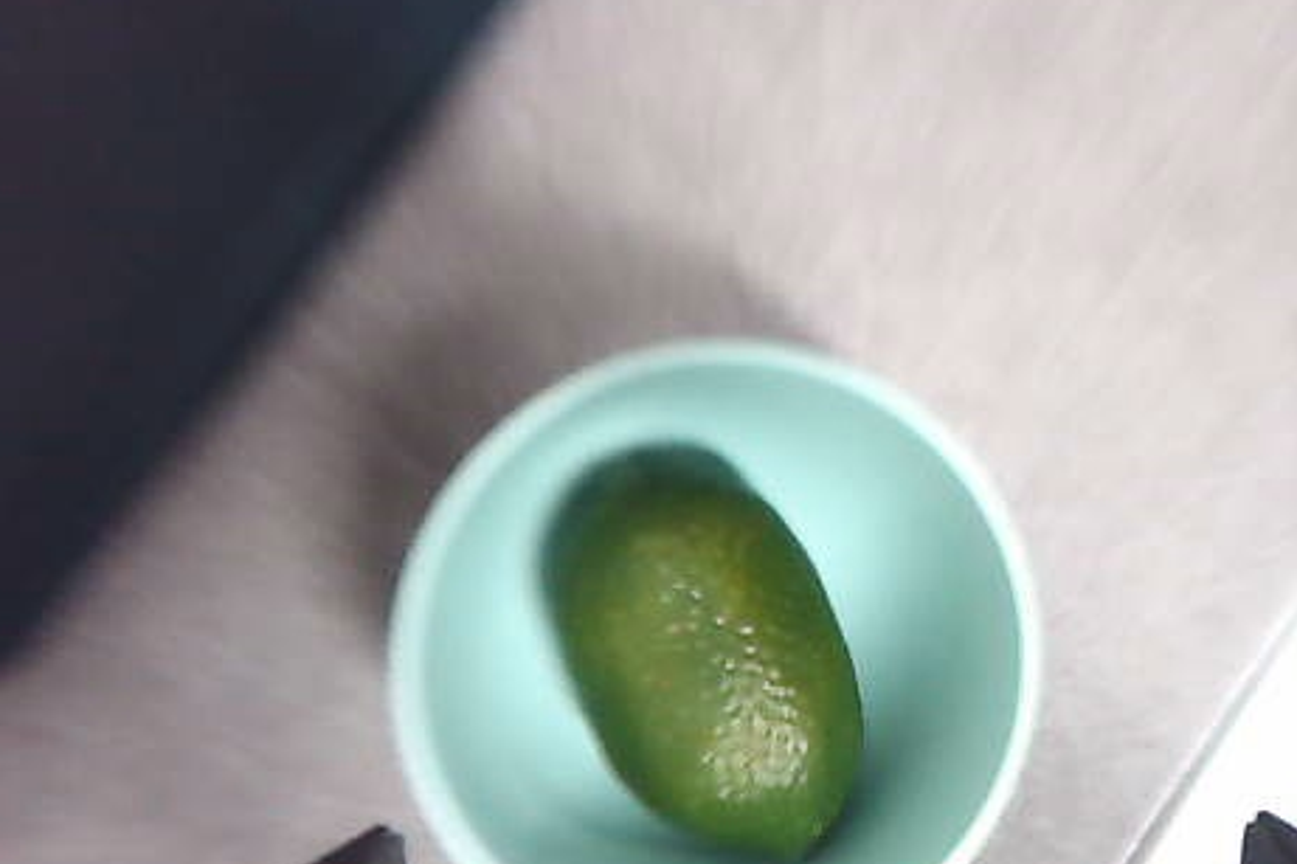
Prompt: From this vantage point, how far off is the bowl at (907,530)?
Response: around 26.7 cm

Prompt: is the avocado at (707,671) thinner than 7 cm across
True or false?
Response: true

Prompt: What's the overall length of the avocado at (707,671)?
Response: around 8.8 cm

